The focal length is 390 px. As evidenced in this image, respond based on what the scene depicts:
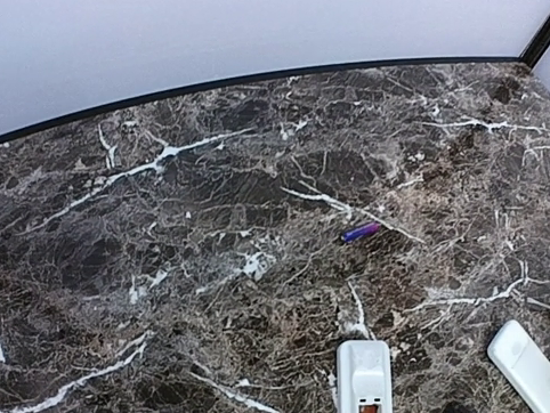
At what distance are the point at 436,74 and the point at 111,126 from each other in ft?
1.643

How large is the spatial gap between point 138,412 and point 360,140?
1.275ft

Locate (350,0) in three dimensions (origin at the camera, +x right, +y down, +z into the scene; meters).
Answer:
(0.103, -0.281, 0.478)

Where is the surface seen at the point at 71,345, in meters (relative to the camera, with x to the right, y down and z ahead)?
(-0.184, 0.123, 0.305)

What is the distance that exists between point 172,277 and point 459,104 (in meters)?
0.491

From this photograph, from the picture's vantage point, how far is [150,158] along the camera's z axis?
1.376 ft

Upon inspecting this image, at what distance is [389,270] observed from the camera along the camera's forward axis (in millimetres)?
391

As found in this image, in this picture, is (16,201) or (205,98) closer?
(16,201)

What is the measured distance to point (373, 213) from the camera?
42.4cm

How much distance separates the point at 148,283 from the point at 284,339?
136mm

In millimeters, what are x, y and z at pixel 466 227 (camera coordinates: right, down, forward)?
(231, 24, 435)

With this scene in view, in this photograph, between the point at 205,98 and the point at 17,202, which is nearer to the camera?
the point at 17,202

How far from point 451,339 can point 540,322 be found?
0.459 ft

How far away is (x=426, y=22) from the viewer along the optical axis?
1.833 feet

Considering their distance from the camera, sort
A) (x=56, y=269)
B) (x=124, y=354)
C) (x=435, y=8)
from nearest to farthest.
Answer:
(x=124, y=354) → (x=56, y=269) → (x=435, y=8)

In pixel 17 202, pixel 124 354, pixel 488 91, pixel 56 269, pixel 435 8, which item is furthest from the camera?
pixel 488 91

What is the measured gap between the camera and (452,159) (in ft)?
1.610

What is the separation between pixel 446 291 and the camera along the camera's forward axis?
15.28 inches

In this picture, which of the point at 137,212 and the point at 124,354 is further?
the point at 137,212

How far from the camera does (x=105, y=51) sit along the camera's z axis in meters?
0.409

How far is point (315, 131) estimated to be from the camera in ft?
1.554

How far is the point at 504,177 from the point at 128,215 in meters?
0.492

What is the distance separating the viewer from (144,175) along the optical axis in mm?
407
